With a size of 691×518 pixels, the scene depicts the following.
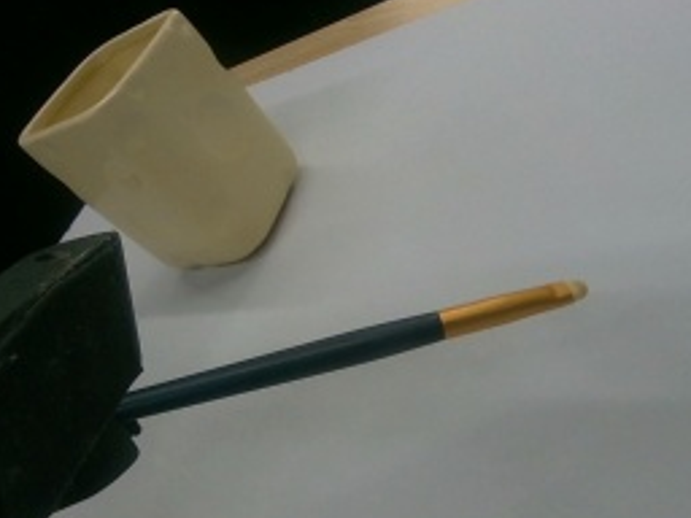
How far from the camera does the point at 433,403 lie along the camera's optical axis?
20.5cm

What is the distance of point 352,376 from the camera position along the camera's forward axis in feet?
0.766

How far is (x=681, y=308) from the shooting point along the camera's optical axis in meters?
0.175

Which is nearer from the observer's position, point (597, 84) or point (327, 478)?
point (327, 478)

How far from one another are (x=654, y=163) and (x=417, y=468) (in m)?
0.143

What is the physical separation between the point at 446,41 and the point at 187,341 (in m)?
0.236

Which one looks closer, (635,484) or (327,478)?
(635,484)

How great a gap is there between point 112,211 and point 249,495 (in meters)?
0.173

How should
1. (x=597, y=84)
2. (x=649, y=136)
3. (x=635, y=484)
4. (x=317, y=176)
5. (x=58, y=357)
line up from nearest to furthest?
(x=58, y=357) < (x=635, y=484) < (x=649, y=136) < (x=597, y=84) < (x=317, y=176)

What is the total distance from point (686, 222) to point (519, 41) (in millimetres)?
166

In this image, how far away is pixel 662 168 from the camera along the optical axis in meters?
0.211

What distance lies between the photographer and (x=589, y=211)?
0.218m

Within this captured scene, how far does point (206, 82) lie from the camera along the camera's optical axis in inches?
11.52

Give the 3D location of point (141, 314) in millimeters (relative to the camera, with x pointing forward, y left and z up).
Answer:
(359, 122, -34)

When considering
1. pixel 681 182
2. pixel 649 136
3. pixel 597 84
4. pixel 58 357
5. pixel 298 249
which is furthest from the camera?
pixel 298 249

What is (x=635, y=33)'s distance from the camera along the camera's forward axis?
10.55 inches

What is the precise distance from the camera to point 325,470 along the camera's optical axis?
21.3 centimetres

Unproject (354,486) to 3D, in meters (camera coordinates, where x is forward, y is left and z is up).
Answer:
(0.202, -0.003, -0.079)

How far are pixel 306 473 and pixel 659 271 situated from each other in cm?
14.4

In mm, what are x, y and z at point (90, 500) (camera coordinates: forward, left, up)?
(278, 119, -113)

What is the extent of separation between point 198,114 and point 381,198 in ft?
0.320

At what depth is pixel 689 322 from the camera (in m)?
0.171

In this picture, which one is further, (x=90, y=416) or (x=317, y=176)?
(x=317, y=176)
